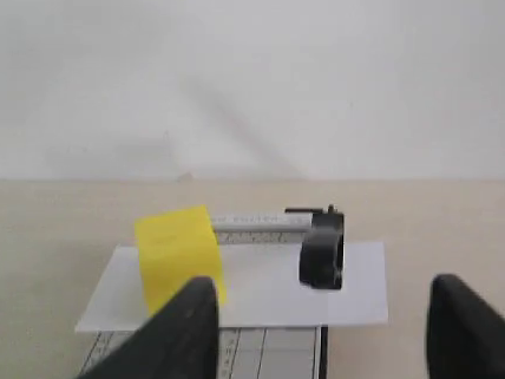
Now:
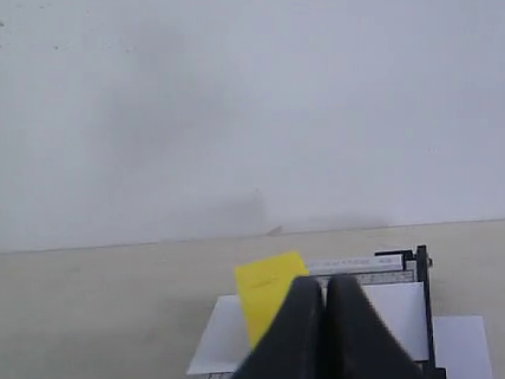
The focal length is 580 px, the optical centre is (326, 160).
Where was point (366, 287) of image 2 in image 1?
[272, 247]
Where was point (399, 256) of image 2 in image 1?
[309, 215]
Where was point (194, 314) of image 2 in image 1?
[88, 264]
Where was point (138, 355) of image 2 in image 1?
[22, 307]
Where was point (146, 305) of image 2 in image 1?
[35, 251]
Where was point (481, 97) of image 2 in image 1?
[407, 56]
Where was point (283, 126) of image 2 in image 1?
[197, 68]
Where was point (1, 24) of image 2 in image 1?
out of view
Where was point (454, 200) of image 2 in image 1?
[371, 158]
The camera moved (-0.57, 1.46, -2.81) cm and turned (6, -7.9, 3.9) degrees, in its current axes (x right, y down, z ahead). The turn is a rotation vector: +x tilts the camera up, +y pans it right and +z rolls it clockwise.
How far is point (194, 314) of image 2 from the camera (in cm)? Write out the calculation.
Same point in image 1: (88, 264)
Lens distortion: small
Corrected for the turn = (88, 264) rotated by (-6, 7.9, -3.9) degrees = (182, 335)
Disparity in y = 335 − 314 = 21 px
Pixels from centre = 335 − 160 = 175 px
Depth = (focal length × move down − pixels from centre × move ahead) / disparity = (580 × 1.46 − 175 × (-2.81)) / 21 = (846.8 − (-491.75)) / 21 = 1338.55 / 21 = 63.7 cm
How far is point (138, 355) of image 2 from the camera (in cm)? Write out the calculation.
Same point in image 1: (22, 307)
Lens distortion: small
Corrected for the turn = (22, 307) rotated by (-6, 7.9, -3.9) degrees = (122, 380)
Disparity in y = 380 − 355 = 25 px
Pixels from centre = 380 − 160 = 220 px
Depth = (focal length × move down − pixels from centre × move ahead) / disparity = (580 × 1.46 − 220 × (-2.81)) / 25 = (846.8 − (-618.2)) / 25 = 1465 / 25 = 58.6 cm
